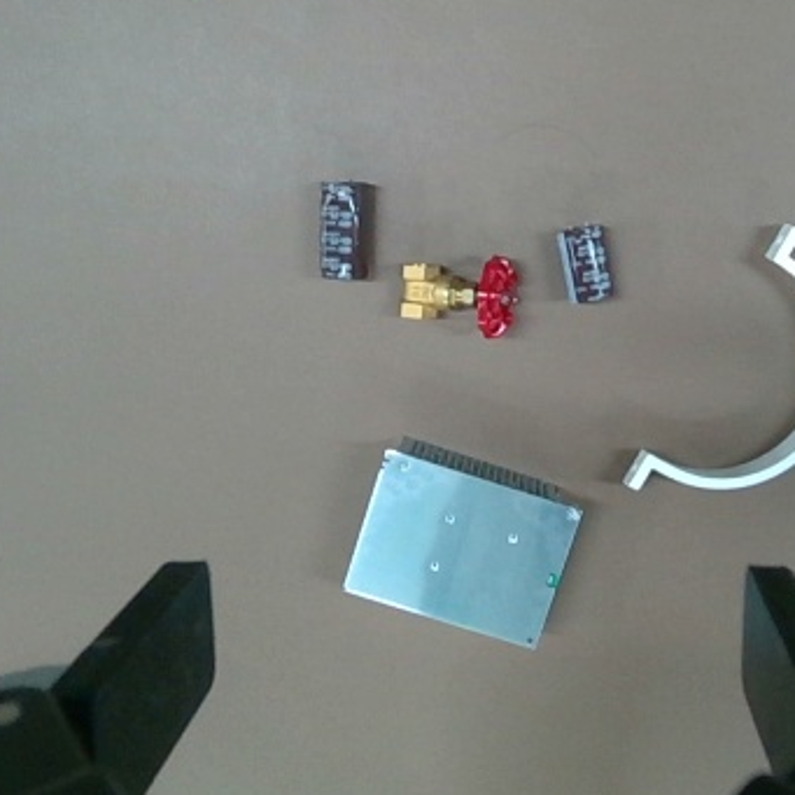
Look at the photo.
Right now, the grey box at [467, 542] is 42.4 centimeters from the gripper tips.
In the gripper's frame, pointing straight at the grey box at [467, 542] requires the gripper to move down.
